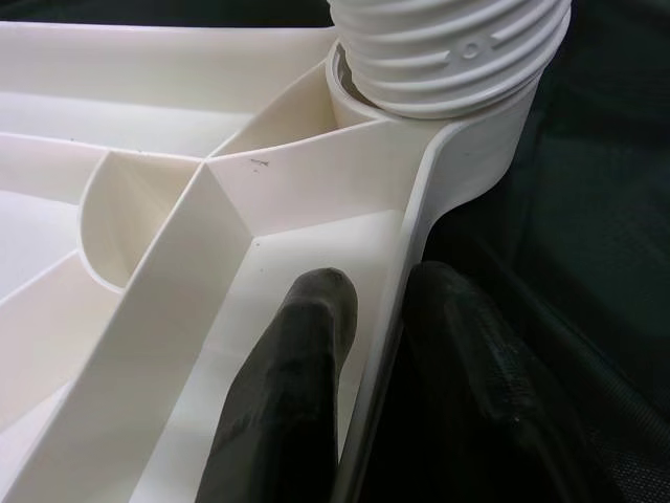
The spot at pixel (599, 260) is at a depth of 11.3 centimetres.
The camera is separated from the spot at pixel (104, 239) by 13.2 centimetres.
A string stretched from the spot at pixel (599, 260) to the spot at pixel (380, 46) would measure 8.0 centimetres.
Looking through the camera, the spot at pixel (216, 209) is about 13.6 centimetres away.
